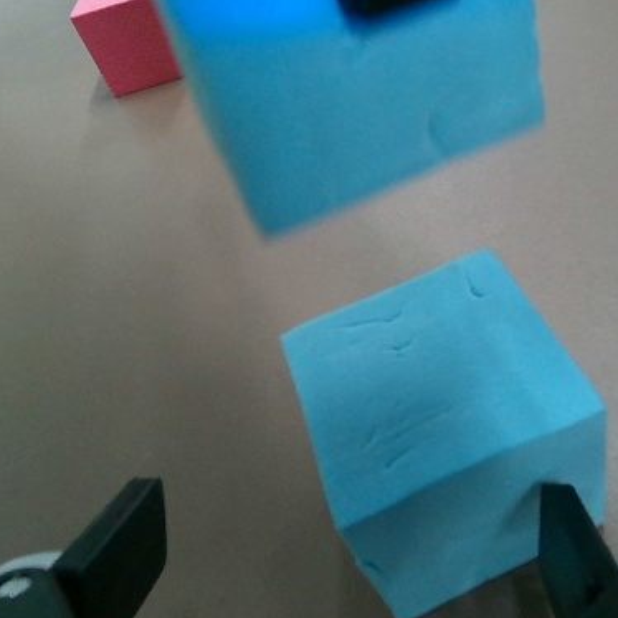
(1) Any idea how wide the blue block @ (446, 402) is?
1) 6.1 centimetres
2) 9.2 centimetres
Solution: 1)
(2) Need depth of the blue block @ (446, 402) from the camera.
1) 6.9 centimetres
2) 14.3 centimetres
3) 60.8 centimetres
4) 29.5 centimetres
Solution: 2)
